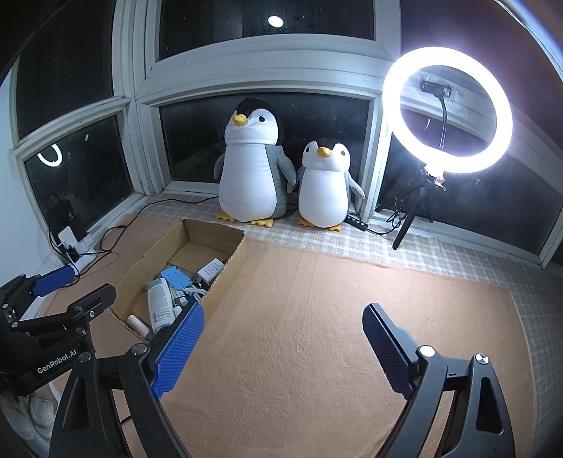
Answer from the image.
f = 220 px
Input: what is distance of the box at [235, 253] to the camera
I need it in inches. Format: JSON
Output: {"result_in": 14.5}
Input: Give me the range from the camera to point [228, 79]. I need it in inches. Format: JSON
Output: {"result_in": 15.7}
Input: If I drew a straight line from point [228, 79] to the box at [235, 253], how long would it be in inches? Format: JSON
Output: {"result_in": 16.2}
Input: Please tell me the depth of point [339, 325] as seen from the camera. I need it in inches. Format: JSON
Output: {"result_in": 13.0}
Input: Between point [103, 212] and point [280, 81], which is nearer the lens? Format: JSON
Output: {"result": "point [280, 81]"}
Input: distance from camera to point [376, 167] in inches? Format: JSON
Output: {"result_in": 18.0}
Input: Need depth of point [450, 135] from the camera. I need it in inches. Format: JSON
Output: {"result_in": 13.9}
